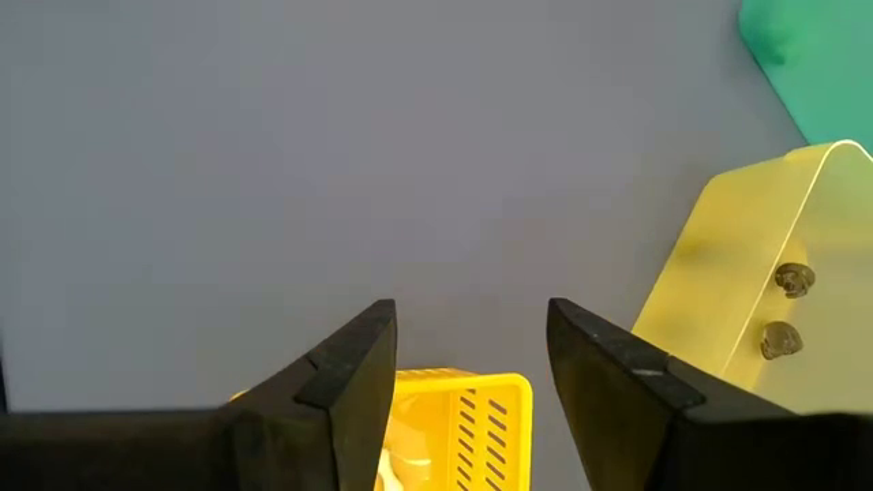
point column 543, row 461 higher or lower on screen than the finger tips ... lower
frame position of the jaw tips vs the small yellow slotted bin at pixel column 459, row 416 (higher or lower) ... higher
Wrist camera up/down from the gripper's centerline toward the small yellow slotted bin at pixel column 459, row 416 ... down
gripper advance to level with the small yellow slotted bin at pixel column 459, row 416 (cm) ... 8
